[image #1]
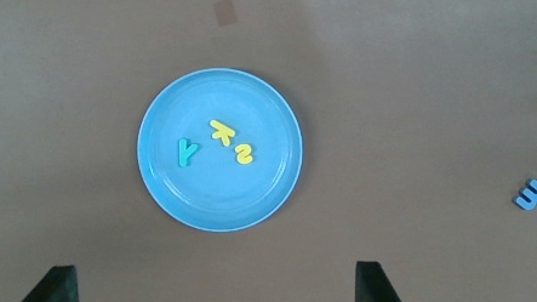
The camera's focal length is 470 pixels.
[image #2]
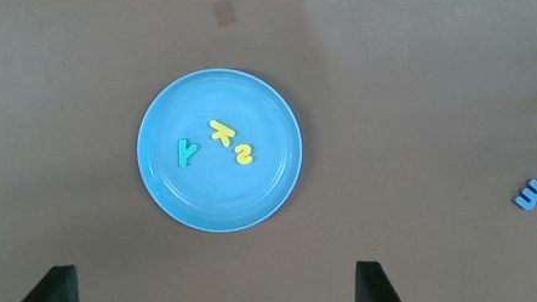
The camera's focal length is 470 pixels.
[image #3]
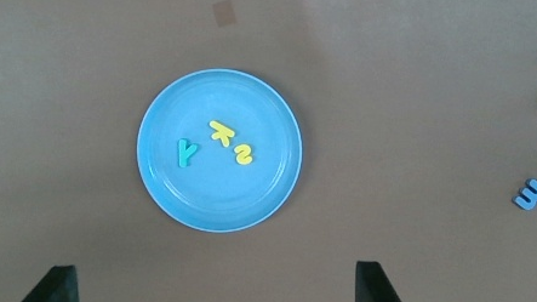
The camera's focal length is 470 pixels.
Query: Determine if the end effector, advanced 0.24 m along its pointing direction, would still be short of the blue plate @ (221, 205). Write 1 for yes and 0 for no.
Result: 1
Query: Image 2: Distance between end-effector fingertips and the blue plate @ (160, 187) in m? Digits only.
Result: 0.427
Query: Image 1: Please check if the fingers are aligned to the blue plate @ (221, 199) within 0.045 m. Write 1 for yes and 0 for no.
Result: 0
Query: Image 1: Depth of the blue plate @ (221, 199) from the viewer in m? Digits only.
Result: 0.583
